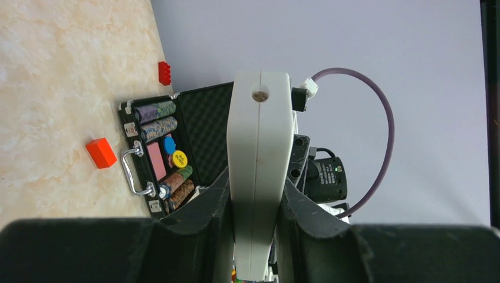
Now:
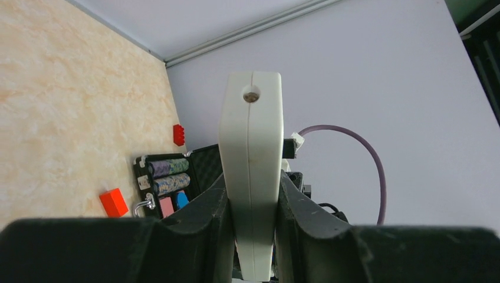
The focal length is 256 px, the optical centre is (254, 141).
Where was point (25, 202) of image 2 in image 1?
[8, 158]
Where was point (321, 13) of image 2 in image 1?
out of view
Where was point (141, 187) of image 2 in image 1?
[128, 134]
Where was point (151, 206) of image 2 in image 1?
[140, 153]
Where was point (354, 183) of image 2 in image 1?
[338, 136]
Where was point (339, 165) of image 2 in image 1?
[327, 117]
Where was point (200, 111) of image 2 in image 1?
[188, 46]
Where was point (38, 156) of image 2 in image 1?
[13, 107]
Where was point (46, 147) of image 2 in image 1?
[20, 96]
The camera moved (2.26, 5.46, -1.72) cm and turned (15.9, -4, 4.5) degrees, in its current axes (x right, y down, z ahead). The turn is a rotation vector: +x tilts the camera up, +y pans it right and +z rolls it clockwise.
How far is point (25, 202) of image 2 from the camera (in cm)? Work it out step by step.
In image 1: (8, 158)
Lens distortion: small
Corrected for the turn = (8, 158) rotated by (-15.9, 4, -4.5) degrees = (30, 248)
Disparity in y = 248 - 202 = 46 px
Pixels from centre = 248 - 141 = 107 px
Depth = (focal length * move down - pixels from centre * move ahead) / disparity = (256 * 5.46 - 107 * (-1.72)) / 46 = (1397.76 - (-184.04)) / 46 = 1581.8 / 46 = 34.4 cm
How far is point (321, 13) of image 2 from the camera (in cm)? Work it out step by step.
In image 1: out of view, so can't triangulate
Depth ~ 86.6 cm
